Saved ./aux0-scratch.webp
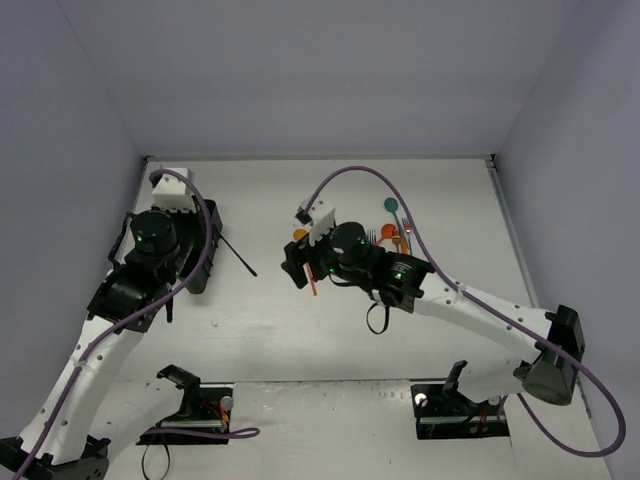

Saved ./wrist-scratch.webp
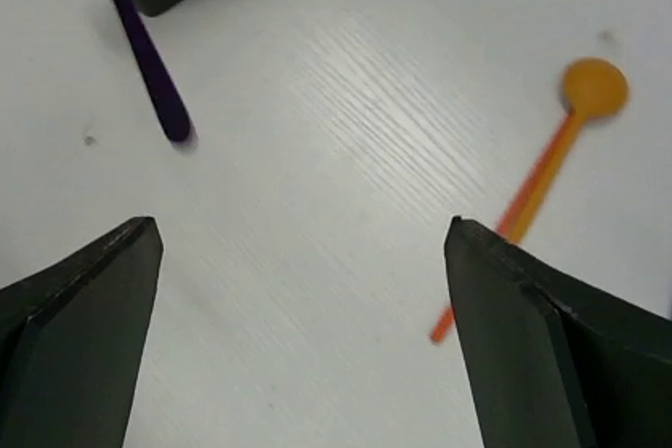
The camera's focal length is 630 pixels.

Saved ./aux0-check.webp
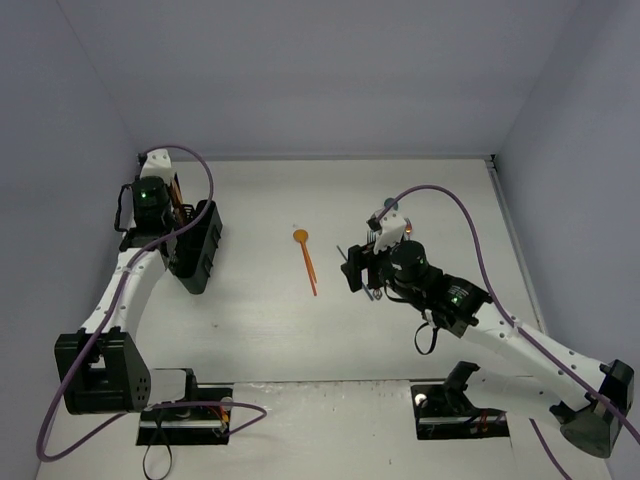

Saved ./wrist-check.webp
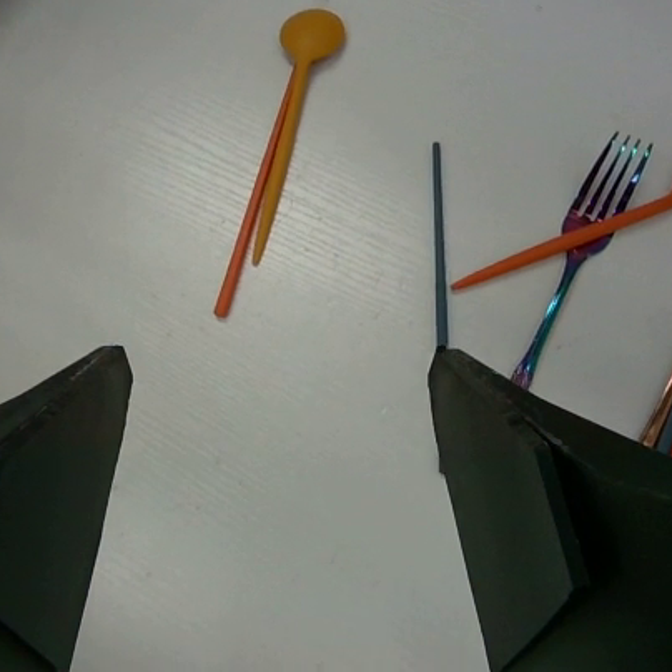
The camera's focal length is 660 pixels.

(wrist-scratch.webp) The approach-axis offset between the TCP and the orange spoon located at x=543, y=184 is 15.3 cm.
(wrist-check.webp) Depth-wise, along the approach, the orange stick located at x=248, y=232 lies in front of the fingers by 18.8 cm.
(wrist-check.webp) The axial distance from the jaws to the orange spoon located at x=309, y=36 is 30.0 cm.
